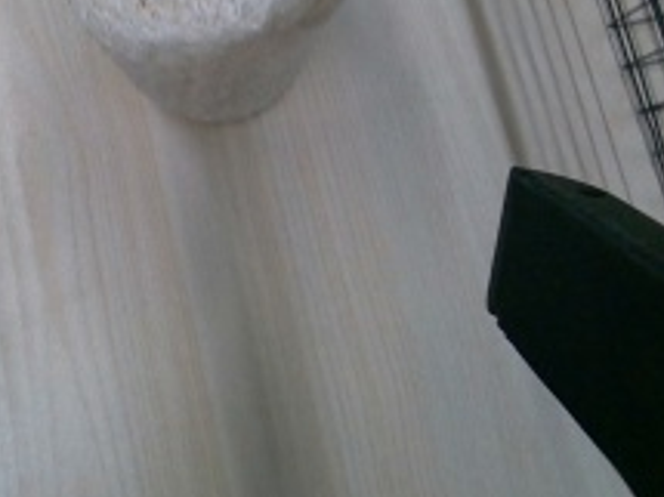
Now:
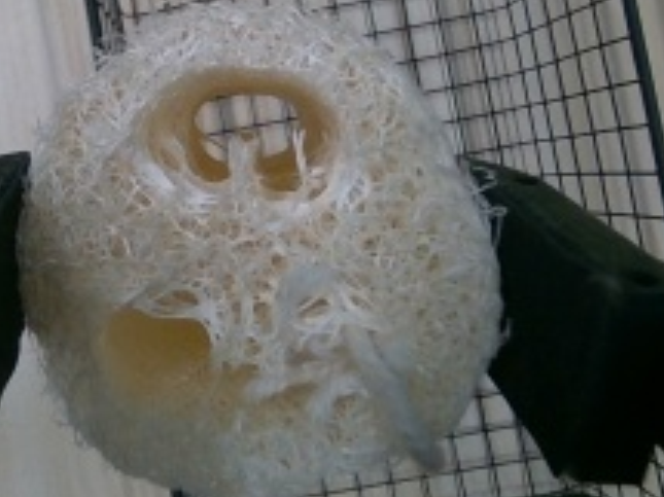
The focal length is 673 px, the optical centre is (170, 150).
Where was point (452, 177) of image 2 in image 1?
moved
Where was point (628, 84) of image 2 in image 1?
out of view
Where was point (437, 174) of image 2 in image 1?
moved
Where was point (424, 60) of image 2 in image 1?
out of view
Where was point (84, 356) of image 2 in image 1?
moved
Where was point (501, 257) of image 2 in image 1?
on the gripper
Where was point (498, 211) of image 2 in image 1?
on the gripper
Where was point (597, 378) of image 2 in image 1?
on the gripper
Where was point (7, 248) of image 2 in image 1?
on the gripper
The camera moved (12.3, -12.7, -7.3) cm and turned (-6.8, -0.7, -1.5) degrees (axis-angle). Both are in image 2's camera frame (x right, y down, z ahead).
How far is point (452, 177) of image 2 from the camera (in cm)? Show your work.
Match in image 1: it moved, so can't triangulate
Depth ≈ 8.1 cm
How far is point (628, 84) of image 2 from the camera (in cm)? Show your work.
Match in image 1: out of view, so can't triangulate
Depth ≈ 24.9 cm
